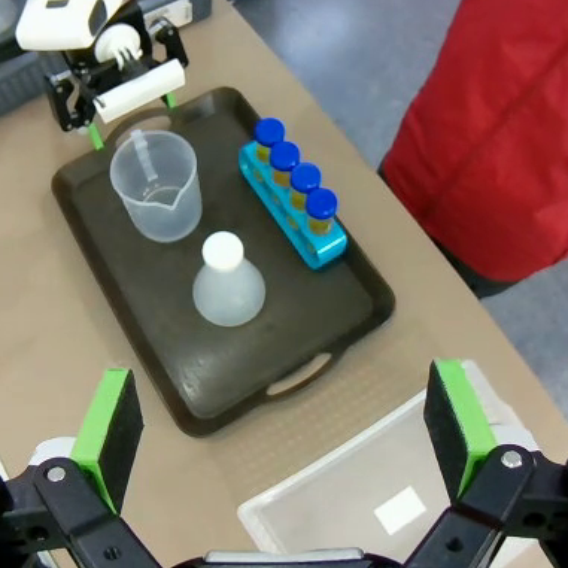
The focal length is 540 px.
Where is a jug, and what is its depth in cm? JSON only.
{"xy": [157, 184], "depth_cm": 66.5}
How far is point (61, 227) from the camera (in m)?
0.671
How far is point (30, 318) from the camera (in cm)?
61.8
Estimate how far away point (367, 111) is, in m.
1.888
